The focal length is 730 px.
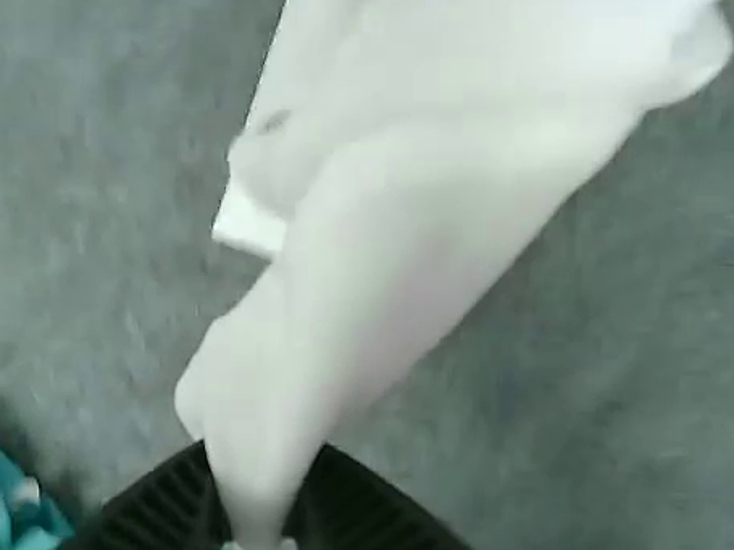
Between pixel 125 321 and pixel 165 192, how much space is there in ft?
0.172

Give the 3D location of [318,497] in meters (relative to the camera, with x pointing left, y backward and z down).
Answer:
(0.007, -0.111, 0.035)

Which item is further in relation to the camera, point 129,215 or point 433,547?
point 129,215

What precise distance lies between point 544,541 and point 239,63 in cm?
20.9

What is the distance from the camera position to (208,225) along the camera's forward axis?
0.276 m

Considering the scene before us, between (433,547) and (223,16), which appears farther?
(223,16)

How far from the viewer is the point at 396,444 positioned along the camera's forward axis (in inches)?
10.58

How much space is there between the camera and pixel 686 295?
265 millimetres

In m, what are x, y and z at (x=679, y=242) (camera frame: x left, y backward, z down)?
(-0.108, -0.266, -0.011)

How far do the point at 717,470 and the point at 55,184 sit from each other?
0.266 metres

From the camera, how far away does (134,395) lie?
275mm

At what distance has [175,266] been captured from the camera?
276 mm

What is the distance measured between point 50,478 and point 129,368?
0.180 ft

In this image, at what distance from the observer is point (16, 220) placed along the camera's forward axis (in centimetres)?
28.1

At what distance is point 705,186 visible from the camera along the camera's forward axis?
26.6 centimetres

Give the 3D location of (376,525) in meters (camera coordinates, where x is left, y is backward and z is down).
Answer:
(-0.001, -0.102, 0.036)

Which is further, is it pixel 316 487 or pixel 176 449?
pixel 176 449

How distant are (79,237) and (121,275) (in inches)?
0.89

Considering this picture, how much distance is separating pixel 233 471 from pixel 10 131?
0.723 ft

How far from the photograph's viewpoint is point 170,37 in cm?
28.0

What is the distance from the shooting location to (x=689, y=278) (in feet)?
0.870
